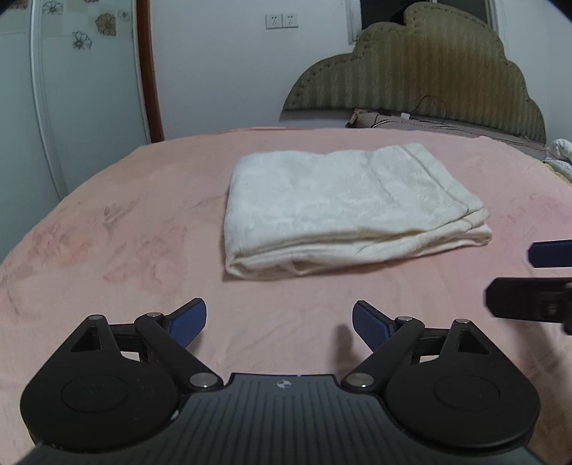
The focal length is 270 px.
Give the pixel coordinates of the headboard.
[422, 75]

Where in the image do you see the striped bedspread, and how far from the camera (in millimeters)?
Striped bedspread not found

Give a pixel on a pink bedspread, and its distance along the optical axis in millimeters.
[107, 229], 303 millimeters

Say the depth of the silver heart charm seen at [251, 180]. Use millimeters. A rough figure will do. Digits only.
No silver heart charm visible

